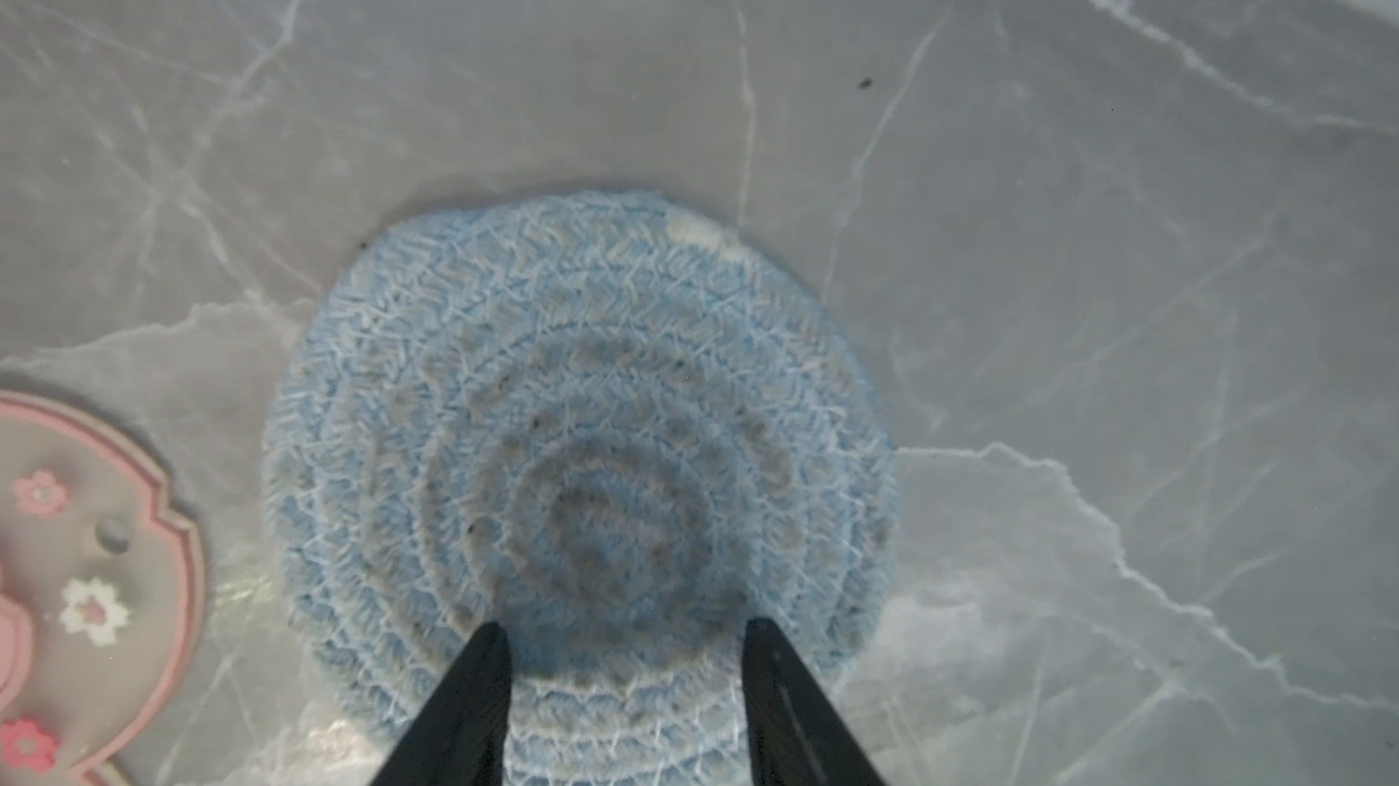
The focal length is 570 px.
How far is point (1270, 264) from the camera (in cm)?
10.1
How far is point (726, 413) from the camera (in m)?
0.098
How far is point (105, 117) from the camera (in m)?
0.090
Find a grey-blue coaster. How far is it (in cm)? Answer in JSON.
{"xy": [581, 449], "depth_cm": 9.7}
